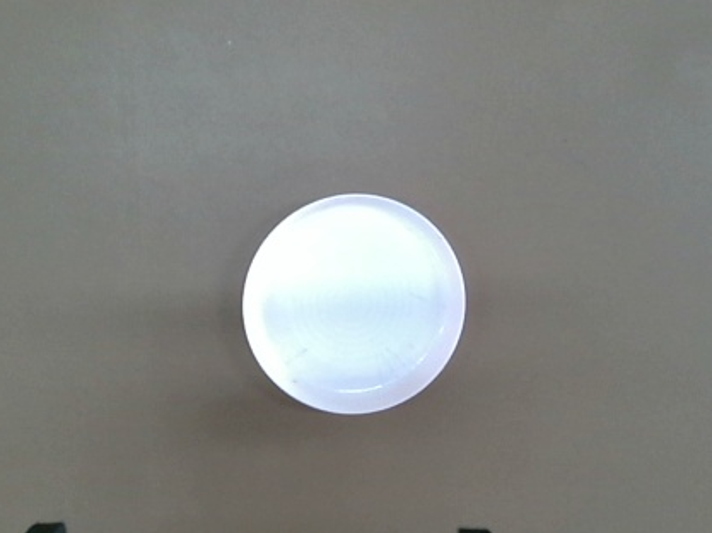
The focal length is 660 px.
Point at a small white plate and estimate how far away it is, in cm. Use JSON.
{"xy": [354, 299], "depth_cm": 56.4}
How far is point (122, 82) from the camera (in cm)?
52.6
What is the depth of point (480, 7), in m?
0.531
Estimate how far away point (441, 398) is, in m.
0.585
